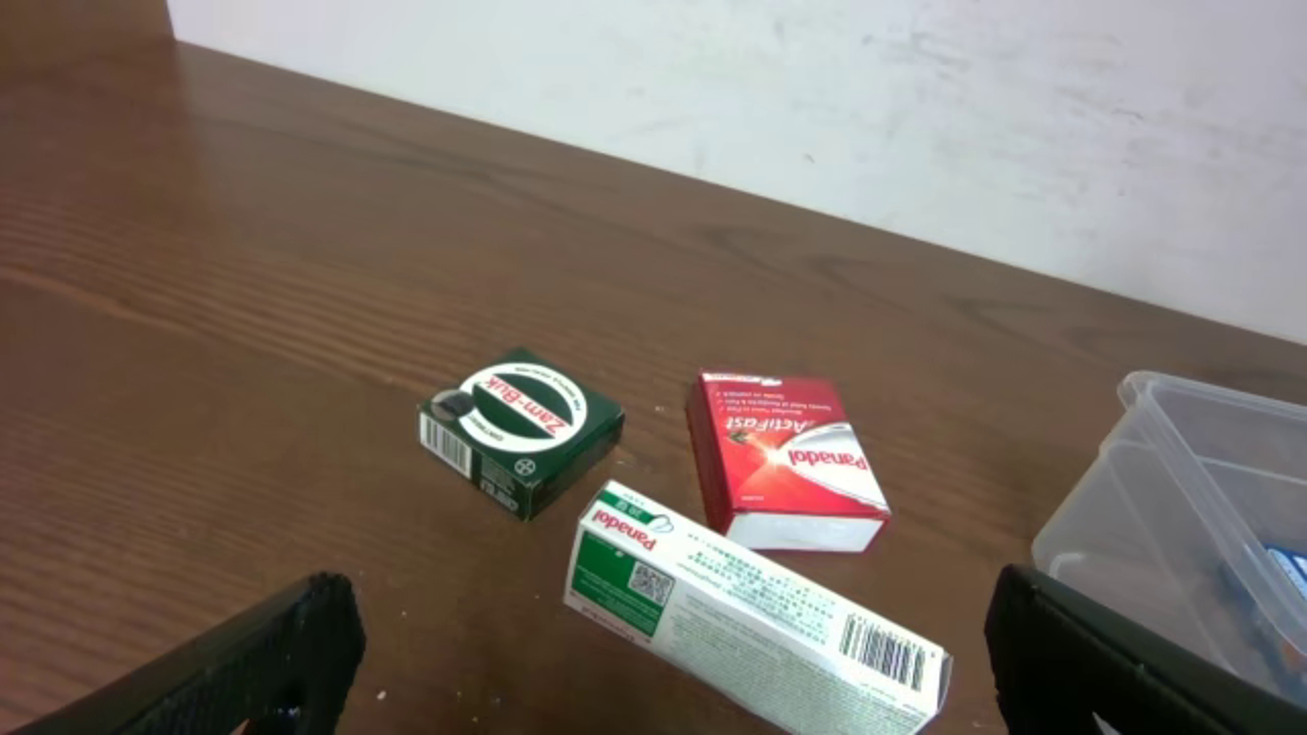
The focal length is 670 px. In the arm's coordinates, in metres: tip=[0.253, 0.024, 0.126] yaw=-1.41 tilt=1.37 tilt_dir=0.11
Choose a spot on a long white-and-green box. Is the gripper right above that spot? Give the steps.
Long white-and-green box: pixel (801, 654)
Where the gripper would land: below the image
Error right in the image ≈ 0.066 m
Error up in the image ≈ 0.050 m
Image right, in the arm's axes = (cos(yaw), sin(yaw)) = (cos(-1.41), sin(-1.41)) = (0.160, -0.987)
Image up, in the arm's axes = (-sin(yaw), cos(yaw)) = (0.987, 0.160)
Move = error right × image right + error up × image up = 0.066 × (0.160, -0.987) + 0.050 × (0.987, 0.160) = (0.060, -0.057) m
New position = tip + move = (0.253, 0.024) + (0.060, -0.057) = (0.313, -0.033) m
Distance to move = √(0.060² + (-0.057)²) = 0.083 m
Lined up (within 0.02 m)? 0.083 ≥ 0.02, so no
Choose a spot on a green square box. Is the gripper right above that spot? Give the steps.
Green square box: pixel (519, 427)
Where the gripper would land: below the image
Error right in the image ≈ -0.033 m
Error up in the image ≈ 0.150 m
Image right, in the arm's axes = (cos(yaw), sin(yaw)) = (cos(-1.41), sin(-1.41)) = (0.160, -0.987)
Image up, in the arm's axes = (-sin(yaw), cos(yaw)) = (0.987, 0.160)
Move = error right × image right + error up × image up = -0.033 × (0.160, -0.987) + 0.150 × (0.987, 0.160) = (0.143, 0.057) m
New position = tip + move = (0.253, 0.024) + (0.143, 0.057) = (0.396, 0.081) m
Distance to move = √(0.143² + 0.057²) = 0.154 m
Lined up (within 0.02 m)? 0.154 ≥ 0.02, so no
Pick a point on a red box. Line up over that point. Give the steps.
Red box: pixel (787, 480)
Where the gripper would land: below the image
Error right in the image ≈ 0.080 m
Error up in the image ≈ 0.138 m
Image right, in the arm's axes = (cos(yaw), sin(yaw)) = (cos(-1.41), sin(-1.41)) = (0.160, -0.987)
Image up, in the arm's axes = (-sin(yaw), cos(yaw)) = (0.987, 0.160)
Move = error right × image right + error up × image up = 0.080 × (0.160, -0.987) + 0.138 × (0.987, 0.160) = (0.149, -0.057) m
New position = tip + move = (0.253, 0.024) + (0.149, -0.057) = (0.402, -0.033) m
Distance to move = √(0.149² + (-0.057)²) = 0.160 m
Lined up before moving (within 0.02 m)? 0.160 ≥ 0.02, so no
